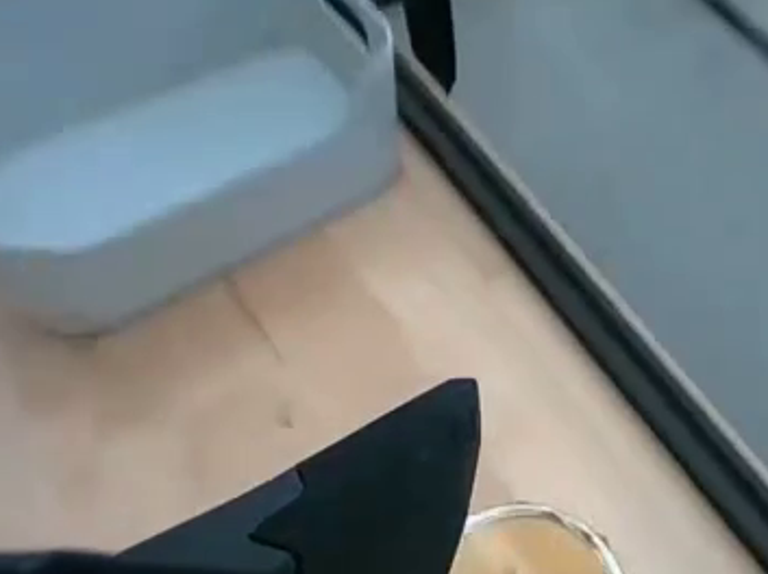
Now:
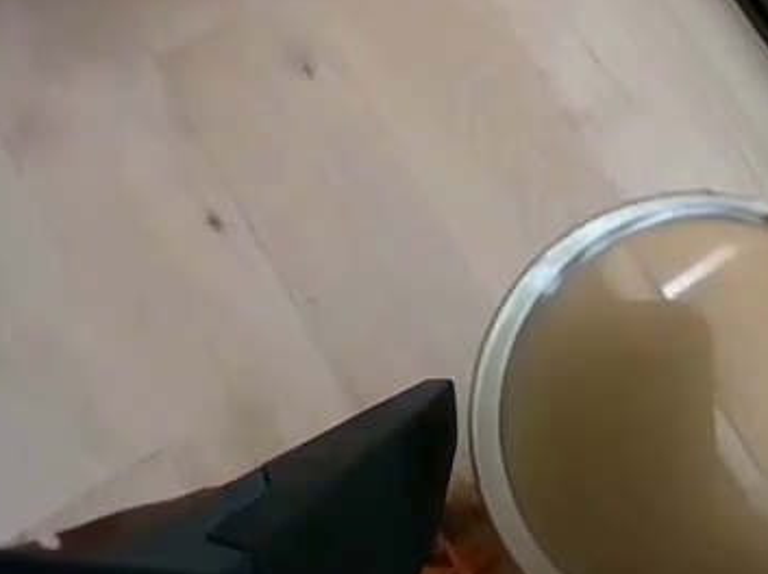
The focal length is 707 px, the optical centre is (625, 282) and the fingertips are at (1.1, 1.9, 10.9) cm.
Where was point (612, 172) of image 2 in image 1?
[508, 481]
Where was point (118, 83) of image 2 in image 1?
[147, 442]
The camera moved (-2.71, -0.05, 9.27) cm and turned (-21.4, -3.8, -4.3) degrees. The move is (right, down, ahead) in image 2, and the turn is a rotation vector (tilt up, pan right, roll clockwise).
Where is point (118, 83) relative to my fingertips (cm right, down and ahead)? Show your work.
Match in image 1: (147, 442)
Lens distortion: small
Without the rotation = (147, 442) rotated by (21.4, 3.8, 4.3) degrees = (214, 140)
Parallax in x = 214 - 118 = 96 px
Pixels from centre = 214 - 625 = -411 px
Depth = (focal length · move right - pixels from centre · move ahead) / parallax = (707 · (-2.71) - (-411) · 9.27) / 96 = (-1915.97 - (-3809.97)) / 96 = 1894 / 96 = 19.7 cm
Right of the camera ≈ -14.3 cm
Down from the camera ≈ -5.6 cm
Offset = (right, down, depth) - fingertips = (-14.3, -5.6, 19.7) - (1.1, 1.9, 10.9) = (-15.4, -7.5, 8.8) cm
Between the fingers? no
